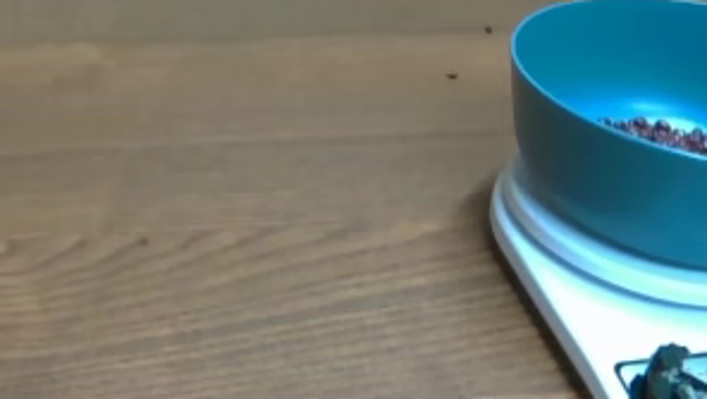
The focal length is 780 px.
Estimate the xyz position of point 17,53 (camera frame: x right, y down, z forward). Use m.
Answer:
(-0.255, -0.110, 0.560)

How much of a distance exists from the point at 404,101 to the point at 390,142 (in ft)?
0.180

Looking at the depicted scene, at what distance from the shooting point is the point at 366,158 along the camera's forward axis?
18.47 inches

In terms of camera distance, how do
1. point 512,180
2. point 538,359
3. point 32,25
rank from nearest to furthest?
point 538,359 < point 512,180 < point 32,25

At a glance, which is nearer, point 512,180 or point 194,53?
point 512,180

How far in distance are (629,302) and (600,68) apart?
0.466ft

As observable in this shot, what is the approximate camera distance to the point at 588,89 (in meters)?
0.427

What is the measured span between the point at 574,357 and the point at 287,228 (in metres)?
0.153

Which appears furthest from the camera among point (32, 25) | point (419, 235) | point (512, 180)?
point (32, 25)

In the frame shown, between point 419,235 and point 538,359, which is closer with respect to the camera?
point 538,359

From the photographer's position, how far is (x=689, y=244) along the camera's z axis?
0.319m

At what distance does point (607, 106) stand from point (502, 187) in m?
0.085

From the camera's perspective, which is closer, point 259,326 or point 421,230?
point 259,326

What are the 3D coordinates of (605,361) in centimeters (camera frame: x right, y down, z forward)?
(9.6, 6.2, 31.8)

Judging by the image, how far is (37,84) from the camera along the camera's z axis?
20.41 inches

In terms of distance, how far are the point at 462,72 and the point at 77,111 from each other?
27.5 cm

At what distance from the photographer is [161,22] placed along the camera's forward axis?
58.5 centimetres

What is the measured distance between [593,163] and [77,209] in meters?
0.259

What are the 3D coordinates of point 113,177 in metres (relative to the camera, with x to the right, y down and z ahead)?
(-0.137, -0.012, 0.433)

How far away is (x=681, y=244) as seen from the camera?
0.320 meters

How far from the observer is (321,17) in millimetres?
611

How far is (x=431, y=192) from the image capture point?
1.458 feet

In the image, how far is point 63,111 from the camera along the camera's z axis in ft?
1.615
